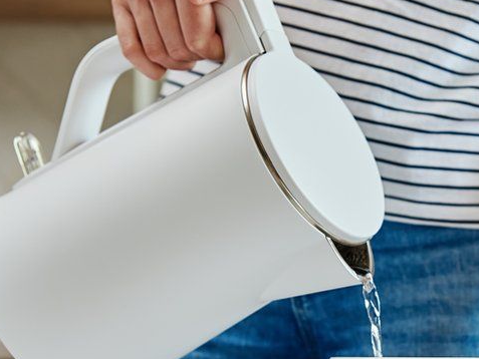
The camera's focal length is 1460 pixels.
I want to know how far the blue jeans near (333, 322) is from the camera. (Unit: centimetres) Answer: 109.0 cm
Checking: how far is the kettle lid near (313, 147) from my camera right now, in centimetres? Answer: 85.2 cm
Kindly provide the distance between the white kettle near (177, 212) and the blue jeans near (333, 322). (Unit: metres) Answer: 0.282 m
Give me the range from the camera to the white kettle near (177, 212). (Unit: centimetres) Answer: 82.8 cm
